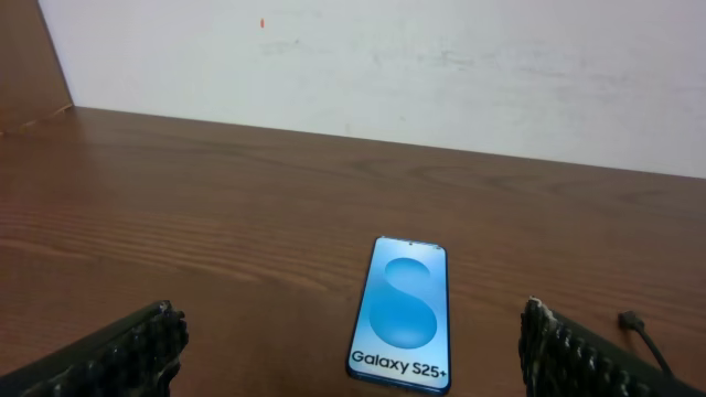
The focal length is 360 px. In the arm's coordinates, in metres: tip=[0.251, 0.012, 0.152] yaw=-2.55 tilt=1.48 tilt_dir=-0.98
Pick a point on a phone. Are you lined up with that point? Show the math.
Phone: pixel (398, 352)
Spot straight below the gripper: below the picture
Offset right in the picture ≈ 0.044 m
Offset up in the picture ≈ 0.104 m
Picture right, in the arm's axes = (cos(yaw), sin(yaw)) = (cos(-2.55), sin(-2.55)) = (-0.830, -0.558)
Picture up, in the arm's axes = (-sin(yaw), cos(yaw)) = (0.558, -0.830)
Move = offset right × picture right + offset up × picture up = 0.044 × (-0.830, -0.558) + 0.104 × (0.558, -0.830) = (0.022, -0.111) m
Target = tip + move = (0.251, 0.012) + (0.022, -0.111) = (0.273, -0.099) m
Length of the move = √(0.022² + (-0.111)²) = 0.113 m
Lined up (within 0.02 m)? 0.113 ≥ 0.02, so no
